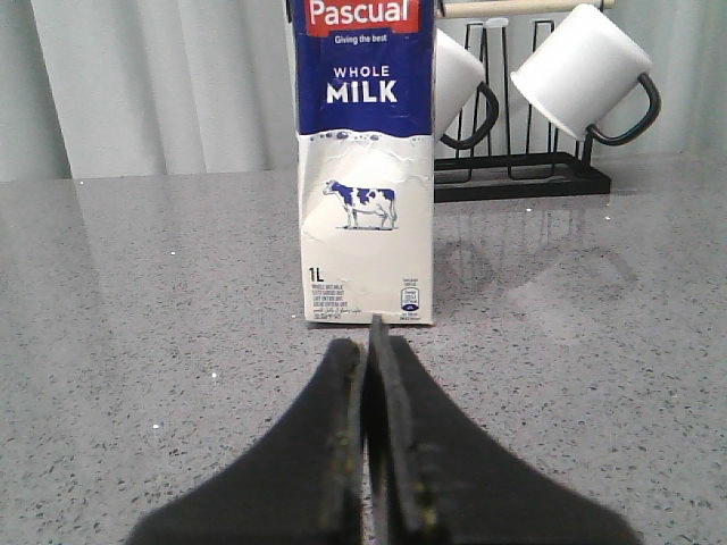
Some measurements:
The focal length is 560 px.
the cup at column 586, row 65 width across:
11.6 centimeters.
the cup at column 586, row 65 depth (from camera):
47.3 centimeters.
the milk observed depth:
26.9 centimeters.
